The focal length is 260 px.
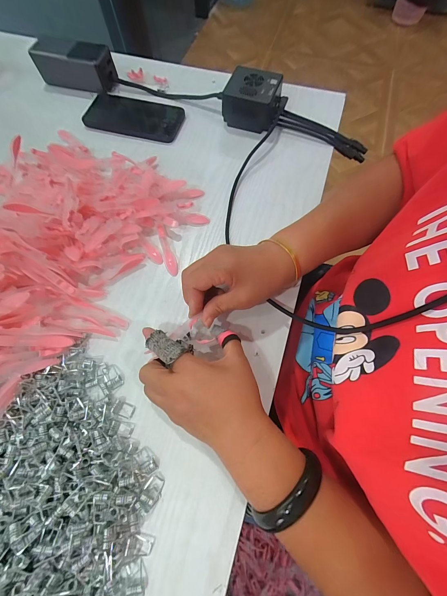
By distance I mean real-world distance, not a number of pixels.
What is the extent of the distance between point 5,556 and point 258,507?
7.91 inches

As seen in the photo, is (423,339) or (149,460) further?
(149,460)

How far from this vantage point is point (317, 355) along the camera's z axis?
306 mm

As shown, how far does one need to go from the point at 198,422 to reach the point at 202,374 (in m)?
0.04

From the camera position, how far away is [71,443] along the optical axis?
24.7 cm

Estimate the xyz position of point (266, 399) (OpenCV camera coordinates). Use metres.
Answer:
(0.045, 0.106, 0.277)

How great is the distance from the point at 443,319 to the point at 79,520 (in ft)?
1.08

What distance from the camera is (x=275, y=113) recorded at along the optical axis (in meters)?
0.42

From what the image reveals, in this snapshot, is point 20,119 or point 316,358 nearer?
point 316,358

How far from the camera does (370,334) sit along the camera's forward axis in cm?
23.1

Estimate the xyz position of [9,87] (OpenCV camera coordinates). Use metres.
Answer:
(-0.396, -0.389, 0.489)

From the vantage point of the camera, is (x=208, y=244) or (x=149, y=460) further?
(x=208, y=244)

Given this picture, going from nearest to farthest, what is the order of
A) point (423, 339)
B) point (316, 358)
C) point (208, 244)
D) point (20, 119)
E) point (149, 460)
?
point (423, 339)
point (149, 460)
point (316, 358)
point (208, 244)
point (20, 119)

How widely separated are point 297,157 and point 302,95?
0.533 ft

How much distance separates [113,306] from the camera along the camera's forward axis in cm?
32.3

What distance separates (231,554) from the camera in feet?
0.77

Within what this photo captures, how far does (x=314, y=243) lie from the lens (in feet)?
0.93

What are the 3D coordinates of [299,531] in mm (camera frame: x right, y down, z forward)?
(57, 174, 198)

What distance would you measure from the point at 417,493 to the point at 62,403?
29.4 cm

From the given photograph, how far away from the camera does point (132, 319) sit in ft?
1.04

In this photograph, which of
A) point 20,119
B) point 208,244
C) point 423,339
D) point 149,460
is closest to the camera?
point 423,339

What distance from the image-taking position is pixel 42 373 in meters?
0.28

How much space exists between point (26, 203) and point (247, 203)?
0.31 metres
